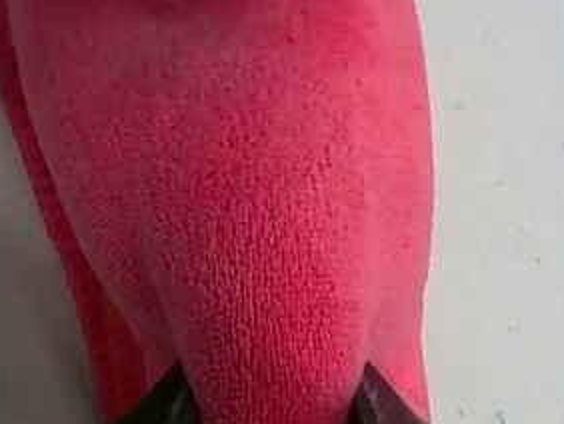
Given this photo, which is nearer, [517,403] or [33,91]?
[33,91]

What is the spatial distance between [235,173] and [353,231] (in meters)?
0.020

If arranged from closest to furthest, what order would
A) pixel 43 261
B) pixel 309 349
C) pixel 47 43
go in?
pixel 309 349
pixel 47 43
pixel 43 261

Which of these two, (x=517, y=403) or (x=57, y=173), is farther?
(x=517, y=403)

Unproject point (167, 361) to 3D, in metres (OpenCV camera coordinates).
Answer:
(-0.019, 0.025, 0.131)

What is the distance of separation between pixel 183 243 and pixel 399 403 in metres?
0.042

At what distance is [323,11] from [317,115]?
19 mm

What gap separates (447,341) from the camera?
0.812 feet

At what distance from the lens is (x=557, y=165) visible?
0.293 metres

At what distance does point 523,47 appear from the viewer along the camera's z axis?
0.957ft

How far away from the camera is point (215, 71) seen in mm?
126

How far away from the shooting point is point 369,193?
0.419 feet

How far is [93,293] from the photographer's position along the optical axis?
17.5cm

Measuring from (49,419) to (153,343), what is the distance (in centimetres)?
5.7

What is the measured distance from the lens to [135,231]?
0.413 feet

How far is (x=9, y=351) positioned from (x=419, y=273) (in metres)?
0.091

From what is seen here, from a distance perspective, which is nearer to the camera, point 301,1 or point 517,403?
point 301,1

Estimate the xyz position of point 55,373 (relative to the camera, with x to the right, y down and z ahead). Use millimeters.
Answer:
(-51, 36, 175)

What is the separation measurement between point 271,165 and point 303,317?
0.024 meters

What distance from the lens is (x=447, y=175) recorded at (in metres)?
0.258

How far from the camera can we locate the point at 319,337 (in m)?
0.115

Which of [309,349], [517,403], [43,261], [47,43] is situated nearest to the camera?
[309,349]

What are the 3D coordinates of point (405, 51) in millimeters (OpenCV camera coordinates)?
(22, -29, 144)
